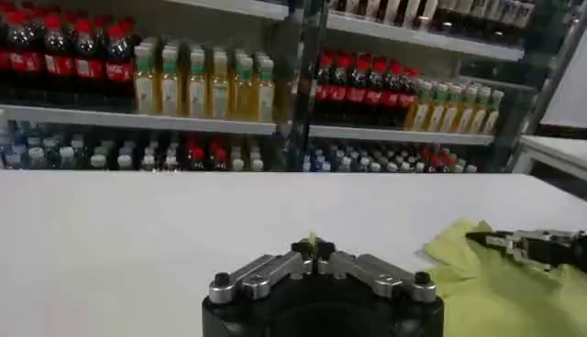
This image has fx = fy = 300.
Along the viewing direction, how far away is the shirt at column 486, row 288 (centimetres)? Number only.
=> 35
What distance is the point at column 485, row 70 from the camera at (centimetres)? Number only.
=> 142
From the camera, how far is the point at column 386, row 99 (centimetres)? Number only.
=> 111
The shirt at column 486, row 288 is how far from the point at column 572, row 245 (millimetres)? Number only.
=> 102
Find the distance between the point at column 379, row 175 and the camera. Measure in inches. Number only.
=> 24
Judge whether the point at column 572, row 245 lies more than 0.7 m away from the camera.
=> no
